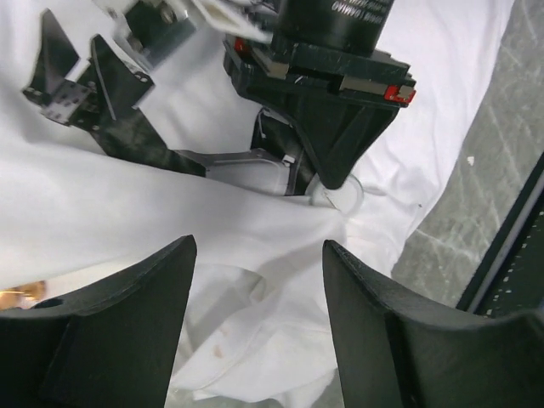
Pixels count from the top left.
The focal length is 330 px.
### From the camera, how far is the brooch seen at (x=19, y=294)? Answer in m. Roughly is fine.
0.21 m.

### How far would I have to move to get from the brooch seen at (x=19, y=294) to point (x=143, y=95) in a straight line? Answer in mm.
151 mm.

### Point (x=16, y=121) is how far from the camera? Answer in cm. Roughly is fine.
20 cm.

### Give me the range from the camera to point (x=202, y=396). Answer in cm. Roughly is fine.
24 cm.

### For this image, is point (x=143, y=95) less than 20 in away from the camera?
Yep.

